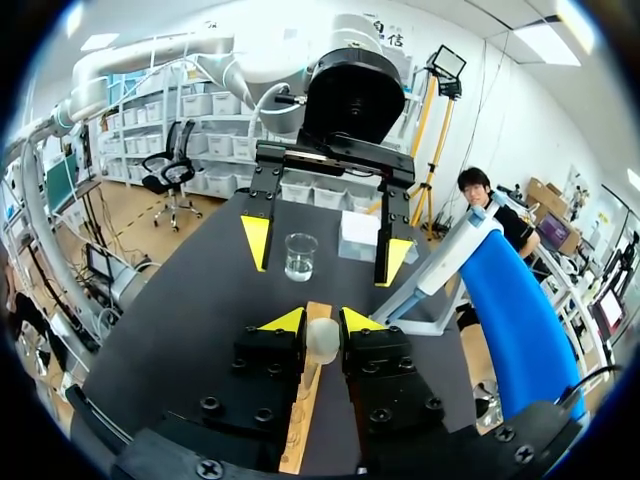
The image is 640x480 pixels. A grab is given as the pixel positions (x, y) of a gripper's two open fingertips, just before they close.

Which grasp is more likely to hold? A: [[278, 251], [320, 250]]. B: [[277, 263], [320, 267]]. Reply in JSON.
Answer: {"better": "A", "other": "slips"}

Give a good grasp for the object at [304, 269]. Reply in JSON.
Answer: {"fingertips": [[279, 254], [320, 258]]}

